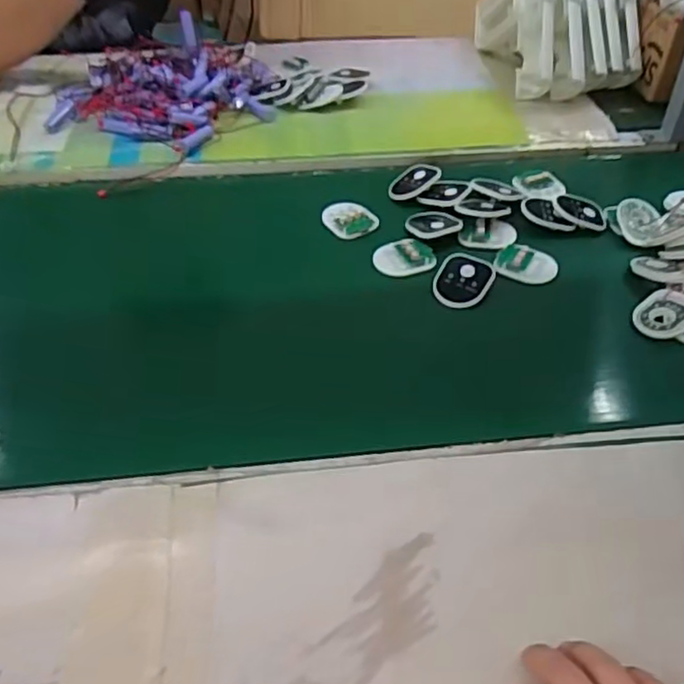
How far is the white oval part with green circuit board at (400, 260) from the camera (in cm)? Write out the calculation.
Opposite edges: (373, 266), (432, 250)
Real size: about 6.0 cm
Size in pixels = sqrt((432 - 373)^2 + (266 - 250)^2) = 61 px
Focal length: about 650 px
Distance = focal length * real size / size in pixels = 650 * 6.0 / 61 = 63.9 cm
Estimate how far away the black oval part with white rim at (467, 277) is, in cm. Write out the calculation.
Opposite edges: (432, 281), (494, 281)
Real size: about 5.7 cm
Size in pixels = 494 - 432 = 62 px
Distance = focal length * real size / size in pixels = 650 * 5.7 / 62 = 59.8 cm
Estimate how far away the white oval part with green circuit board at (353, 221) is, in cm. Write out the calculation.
Opposite edges: (321, 220), (379, 220)
Real size: about 6.1 cm
Size in pixels = 379 - 321 = 58 px
Distance = focal length * real size / size in pixels = 650 * 6.1 / 58 = 68.4 cm
